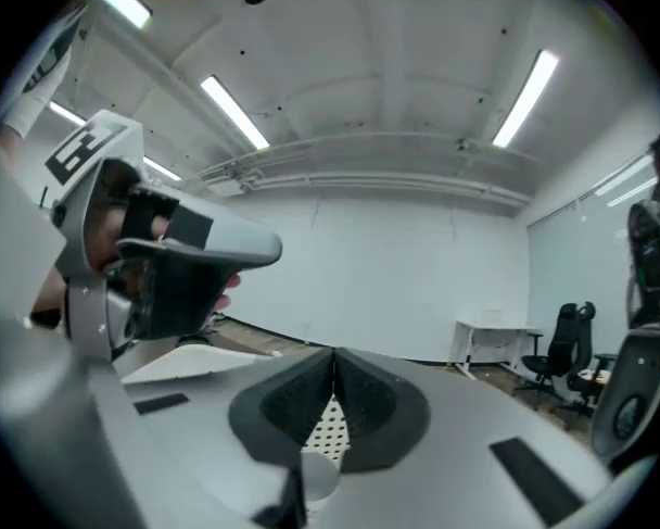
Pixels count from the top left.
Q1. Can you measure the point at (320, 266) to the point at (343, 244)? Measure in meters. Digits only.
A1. 0.53

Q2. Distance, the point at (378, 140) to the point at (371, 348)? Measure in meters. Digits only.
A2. 3.47

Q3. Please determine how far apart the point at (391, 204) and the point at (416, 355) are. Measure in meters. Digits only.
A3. 2.48

